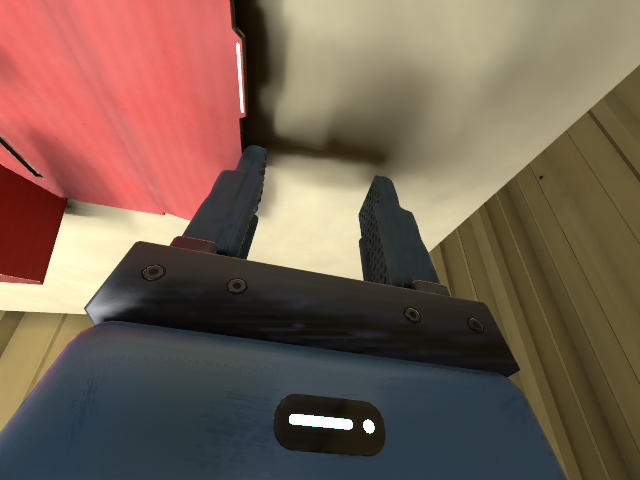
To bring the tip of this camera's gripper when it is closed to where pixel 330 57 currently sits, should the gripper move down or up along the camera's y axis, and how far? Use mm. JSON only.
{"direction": "up", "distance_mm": 45}

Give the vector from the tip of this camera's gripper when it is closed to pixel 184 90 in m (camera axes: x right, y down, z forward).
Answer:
(-0.052, -0.028, -0.043)

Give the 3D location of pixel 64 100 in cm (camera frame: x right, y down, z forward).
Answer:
(-11.8, -6.4, 12.4)

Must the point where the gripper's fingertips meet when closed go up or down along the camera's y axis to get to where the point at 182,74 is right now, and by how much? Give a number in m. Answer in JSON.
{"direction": "up", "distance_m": 0.031}

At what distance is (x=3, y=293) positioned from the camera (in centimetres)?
40.1

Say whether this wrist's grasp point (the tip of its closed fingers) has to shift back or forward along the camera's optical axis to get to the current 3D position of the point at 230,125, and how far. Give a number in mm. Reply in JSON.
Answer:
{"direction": "back", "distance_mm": 35}

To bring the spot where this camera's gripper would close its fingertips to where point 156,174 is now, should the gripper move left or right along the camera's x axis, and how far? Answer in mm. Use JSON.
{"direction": "left", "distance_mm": 96}

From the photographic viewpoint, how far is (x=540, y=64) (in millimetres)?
114

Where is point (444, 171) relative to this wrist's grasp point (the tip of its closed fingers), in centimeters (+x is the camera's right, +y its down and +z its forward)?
(8.0, -1.2, 1.9)

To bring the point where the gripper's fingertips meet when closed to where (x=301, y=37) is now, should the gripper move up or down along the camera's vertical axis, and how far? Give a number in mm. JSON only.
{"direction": "up", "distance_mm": 49}

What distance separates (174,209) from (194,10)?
136 millimetres

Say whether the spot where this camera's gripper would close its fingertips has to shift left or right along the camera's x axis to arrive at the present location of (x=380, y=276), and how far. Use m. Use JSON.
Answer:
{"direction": "right", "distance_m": 0.026}

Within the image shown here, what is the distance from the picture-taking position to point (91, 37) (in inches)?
3.89

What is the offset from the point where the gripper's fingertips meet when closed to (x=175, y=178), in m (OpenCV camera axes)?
(-0.084, -0.005, 0.009)

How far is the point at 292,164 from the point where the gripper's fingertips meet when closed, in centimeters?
2.7

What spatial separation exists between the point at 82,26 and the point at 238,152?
6.6 centimetres

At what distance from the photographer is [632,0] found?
0.095 m

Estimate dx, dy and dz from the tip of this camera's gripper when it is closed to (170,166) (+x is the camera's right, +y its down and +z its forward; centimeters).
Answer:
(-8.2, -1.0, 0.0)

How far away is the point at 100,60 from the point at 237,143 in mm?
58

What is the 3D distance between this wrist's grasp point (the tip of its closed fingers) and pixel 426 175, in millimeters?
75
